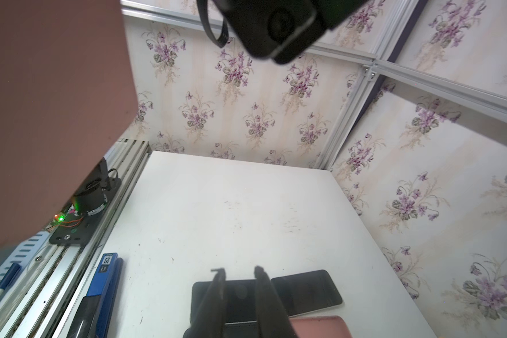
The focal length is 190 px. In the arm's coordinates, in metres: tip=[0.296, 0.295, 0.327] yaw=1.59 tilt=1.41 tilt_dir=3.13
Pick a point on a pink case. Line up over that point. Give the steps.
Pink case: pixel (317, 330)
Spot straight below the gripper: below the picture
Error right in the picture: about 0.216 m
Error up in the picture: about 0.084 m
Picture right, in the arm's axes = (cos(yaw), sin(yaw)) = (cos(1.59), sin(1.59)) = (-0.019, 1.000)
Picture up, in the arm's axes = (-sin(yaw), cos(yaw)) = (-1.000, -0.019)
Move = error right * picture right + error up * picture up = 0.216 * (-0.019, 1.000) + 0.084 * (-1.000, -0.019) = (-0.088, 0.214) m
Goal = tip + move = (0.296, 0.295) + (-0.088, 0.214) = (0.208, 0.509) m
Length of the move = sqrt((-0.088)^2 + 0.214^2) = 0.231 m
Already lined up (within 0.02 m)? 0.231 >= 0.02, so no
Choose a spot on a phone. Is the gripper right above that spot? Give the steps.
Phone: pixel (307, 292)
Spot straight below the gripper: below the picture
Error right in the picture: about 0.212 m
Error up in the picture: about 0.145 m
Picture right, in the arm's axes = (cos(yaw), sin(yaw)) = (cos(1.59), sin(1.59)) = (-0.019, 1.000)
Picture up, in the arm's axes = (-sin(yaw), cos(yaw)) = (-1.000, -0.019)
Move = error right * picture right + error up * picture up = 0.212 * (-0.019, 1.000) + 0.145 * (-1.000, -0.019) = (-0.149, 0.209) m
Goal = tip + move = (0.296, 0.295) + (-0.149, 0.209) = (0.147, 0.504) m
Length of the move = sqrt((-0.149)^2 + 0.209^2) = 0.257 m
Lined up (within 0.02 m)? 0.257 >= 0.02, so no
